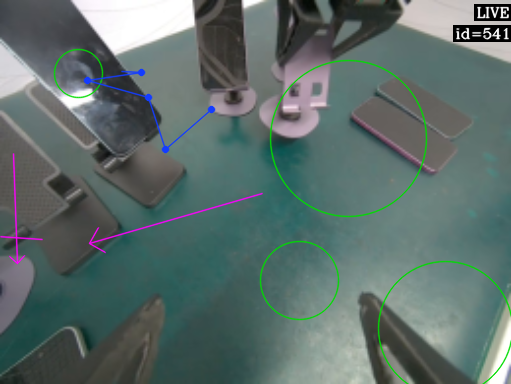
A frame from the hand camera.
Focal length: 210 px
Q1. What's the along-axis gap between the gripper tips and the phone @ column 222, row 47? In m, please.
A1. 0.301m.

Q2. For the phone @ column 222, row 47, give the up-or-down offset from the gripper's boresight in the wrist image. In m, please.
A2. Up by 0.115m.

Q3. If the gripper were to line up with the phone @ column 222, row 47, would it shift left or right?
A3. Left.

